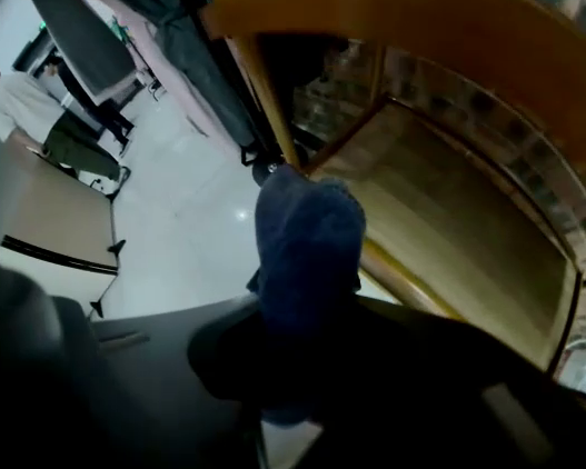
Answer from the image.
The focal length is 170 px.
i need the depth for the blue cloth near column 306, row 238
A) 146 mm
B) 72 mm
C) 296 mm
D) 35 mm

B) 72 mm

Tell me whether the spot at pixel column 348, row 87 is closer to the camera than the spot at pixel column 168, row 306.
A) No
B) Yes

B) Yes

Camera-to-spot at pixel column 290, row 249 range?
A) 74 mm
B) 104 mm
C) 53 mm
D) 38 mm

A) 74 mm

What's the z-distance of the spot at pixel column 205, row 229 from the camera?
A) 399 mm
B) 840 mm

B) 840 mm

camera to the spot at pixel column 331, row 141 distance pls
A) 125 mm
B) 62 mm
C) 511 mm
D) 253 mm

D) 253 mm

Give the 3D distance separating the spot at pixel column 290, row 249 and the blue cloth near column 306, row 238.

9 mm.

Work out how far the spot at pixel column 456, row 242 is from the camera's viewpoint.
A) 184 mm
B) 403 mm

A) 184 mm

